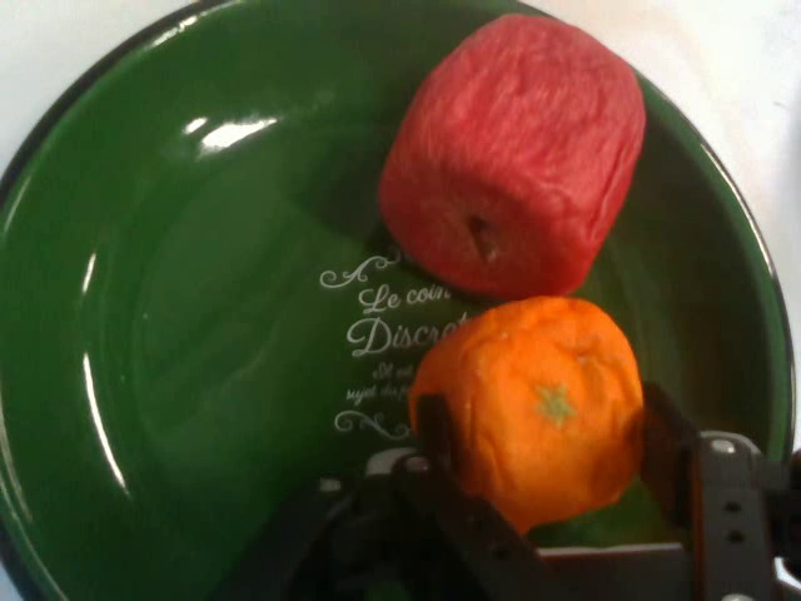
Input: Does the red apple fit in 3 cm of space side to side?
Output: nope
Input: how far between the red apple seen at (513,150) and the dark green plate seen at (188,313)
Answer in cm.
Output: 10.6 cm
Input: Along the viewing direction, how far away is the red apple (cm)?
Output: 18.9 cm
